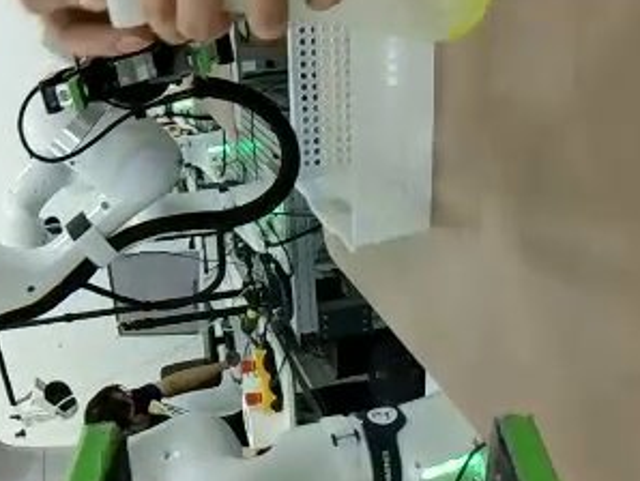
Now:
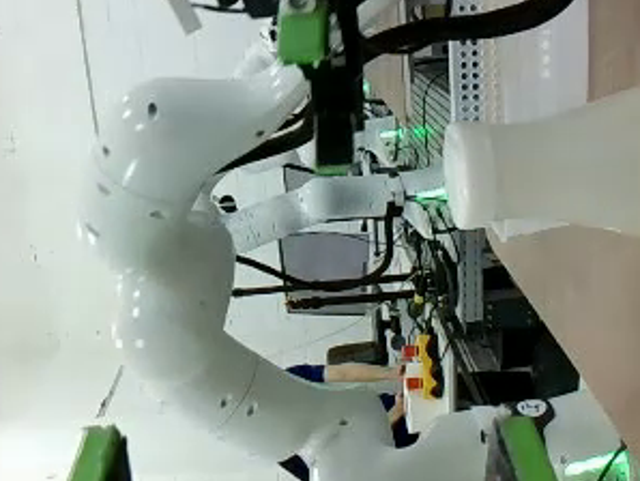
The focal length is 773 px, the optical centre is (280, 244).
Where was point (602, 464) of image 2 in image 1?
[458, 467]
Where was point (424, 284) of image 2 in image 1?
[256, 298]
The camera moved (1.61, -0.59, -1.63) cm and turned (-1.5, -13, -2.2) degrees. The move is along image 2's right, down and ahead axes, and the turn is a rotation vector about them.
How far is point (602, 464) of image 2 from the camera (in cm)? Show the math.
In image 1: (458, 467)
Lens distortion: too large to triangulate
Depth by eye ≈ 84.7 cm
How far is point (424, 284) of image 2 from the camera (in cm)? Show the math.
In image 1: (256, 298)
Lens distortion: small
Corrected for the turn = (256, 298) rotated by (1.5, 13, 2.2) degrees = (432, 281)
Parallax in x = 432 − 424 = 8 px, too small to triangulate
Depth by eye ≈ 232.2 cm
